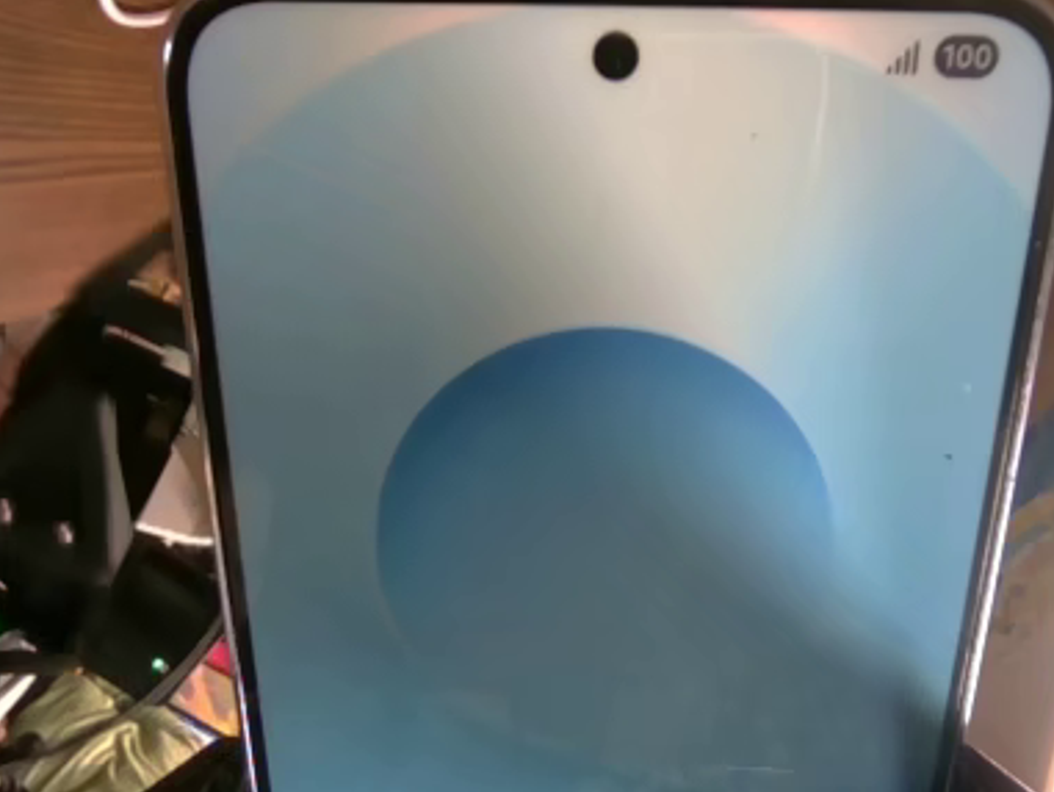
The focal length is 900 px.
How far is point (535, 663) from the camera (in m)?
0.086
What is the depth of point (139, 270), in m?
0.374
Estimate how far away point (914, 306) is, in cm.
7.6
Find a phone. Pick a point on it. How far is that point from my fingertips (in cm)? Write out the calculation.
Where the fingertips would meet: at (587, 785), depth ~ 9.5 cm
Phone: at (615, 228), depth ~ 7.4 cm
Ahead = object depth - fingertip depth = 7.4 - 9.5 = -2.1 cm
Right of the fingertips ~ 0.3 cm
Down from the fingertips ~ -5.4 cm
Total distance = sqrt(ahead**2 + right**2 + down**2) = sqrt((-2.1)**2 + 0.3**2 + (-5.4)**2) = 5.8 cm
